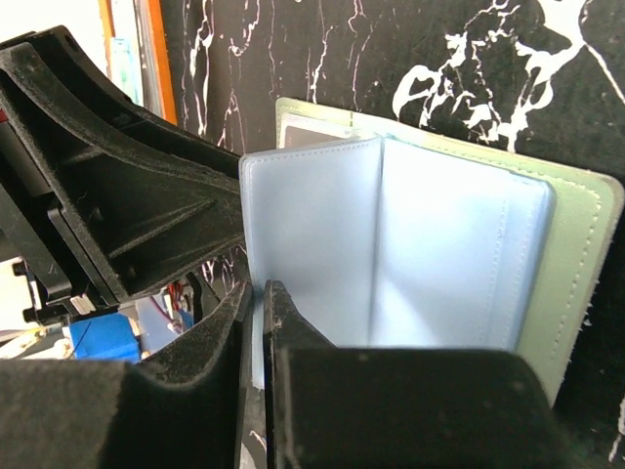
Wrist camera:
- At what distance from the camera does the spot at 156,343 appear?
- 68.3cm
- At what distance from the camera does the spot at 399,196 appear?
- 14.9cm
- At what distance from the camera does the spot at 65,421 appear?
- 2.9cm
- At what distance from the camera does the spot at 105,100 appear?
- 17.2cm
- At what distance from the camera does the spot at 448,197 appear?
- 13.3cm
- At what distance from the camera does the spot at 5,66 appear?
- 11.7cm
